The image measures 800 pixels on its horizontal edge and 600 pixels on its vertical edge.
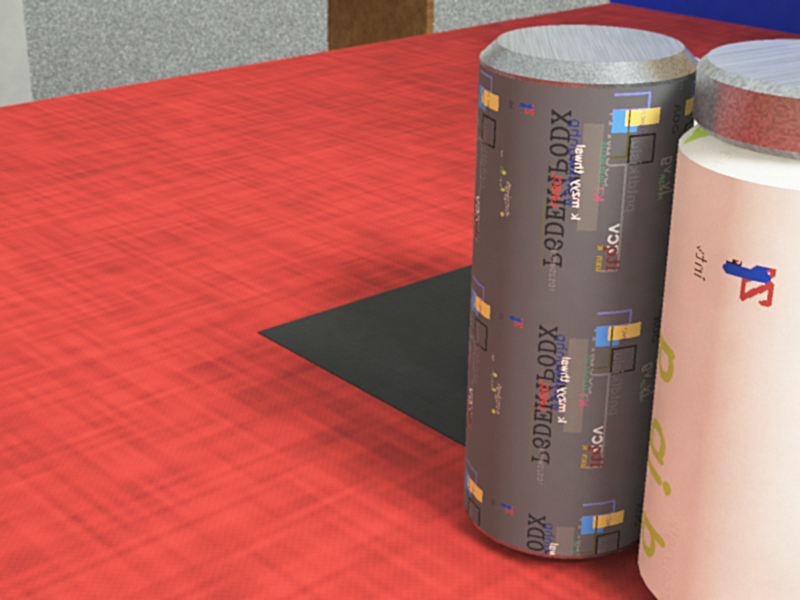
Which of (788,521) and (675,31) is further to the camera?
(675,31)

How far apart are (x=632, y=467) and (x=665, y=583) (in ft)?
0.105

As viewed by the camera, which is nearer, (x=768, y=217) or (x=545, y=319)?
(x=768, y=217)

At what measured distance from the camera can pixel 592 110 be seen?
0.957ft

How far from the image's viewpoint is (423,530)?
1.174 ft

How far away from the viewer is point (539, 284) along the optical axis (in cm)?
31.1

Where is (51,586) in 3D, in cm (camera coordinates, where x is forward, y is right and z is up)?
(33.2, -9.0, -7.4)

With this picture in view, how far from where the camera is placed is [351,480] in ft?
1.255

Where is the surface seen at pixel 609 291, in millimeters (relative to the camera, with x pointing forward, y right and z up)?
(309, 50, 2)

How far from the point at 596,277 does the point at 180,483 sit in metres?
0.146

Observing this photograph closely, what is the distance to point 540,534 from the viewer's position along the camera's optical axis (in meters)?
0.336

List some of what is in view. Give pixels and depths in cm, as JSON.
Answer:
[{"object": "can", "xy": [569, 282], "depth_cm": 30.8}]

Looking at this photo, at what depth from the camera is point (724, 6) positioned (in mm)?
1085

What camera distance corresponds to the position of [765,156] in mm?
267

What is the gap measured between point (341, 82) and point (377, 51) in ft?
0.338

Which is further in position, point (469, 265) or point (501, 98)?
point (469, 265)

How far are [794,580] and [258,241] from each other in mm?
329

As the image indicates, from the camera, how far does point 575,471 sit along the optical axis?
0.328 m
